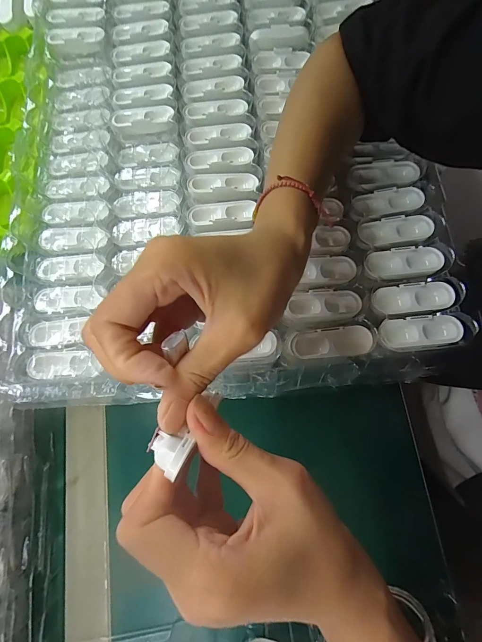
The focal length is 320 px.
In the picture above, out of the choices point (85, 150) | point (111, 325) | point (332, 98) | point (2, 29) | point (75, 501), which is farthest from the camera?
point (2, 29)

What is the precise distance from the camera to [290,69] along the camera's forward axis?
34.3cm

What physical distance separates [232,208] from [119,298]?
191mm

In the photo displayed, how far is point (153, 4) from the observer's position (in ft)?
1.202

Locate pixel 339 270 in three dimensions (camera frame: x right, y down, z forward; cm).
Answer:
(8.9, -4.6, 28.3)

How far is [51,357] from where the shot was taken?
0.927ft

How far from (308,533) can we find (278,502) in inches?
0.69

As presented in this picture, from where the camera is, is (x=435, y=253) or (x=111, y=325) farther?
(x=435, y=253)

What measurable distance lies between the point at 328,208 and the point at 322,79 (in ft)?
0.337

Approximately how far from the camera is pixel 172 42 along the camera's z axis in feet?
1.133

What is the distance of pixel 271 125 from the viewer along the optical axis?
0.321 m

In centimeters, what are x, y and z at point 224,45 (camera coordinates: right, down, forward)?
(-1.8, -30.4, 34.9)

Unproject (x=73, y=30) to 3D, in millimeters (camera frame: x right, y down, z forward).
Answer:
(-192, -332, 361)

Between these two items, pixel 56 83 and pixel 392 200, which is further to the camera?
pixel 56 83

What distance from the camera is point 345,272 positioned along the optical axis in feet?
0.930

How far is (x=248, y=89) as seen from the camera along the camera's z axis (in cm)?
33.7

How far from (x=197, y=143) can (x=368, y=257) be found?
202 mm

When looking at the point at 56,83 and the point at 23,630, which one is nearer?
the point at 23,630

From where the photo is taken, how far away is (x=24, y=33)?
426 millimetres

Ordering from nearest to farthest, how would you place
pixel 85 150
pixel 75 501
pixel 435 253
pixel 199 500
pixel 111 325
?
pixel 111 325, pixel 199 500, pixel 435 253, pixel 75 501, pixel 85 150

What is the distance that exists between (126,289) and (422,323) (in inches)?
9.24

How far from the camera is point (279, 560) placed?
131 millimetres

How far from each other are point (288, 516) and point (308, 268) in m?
0.195
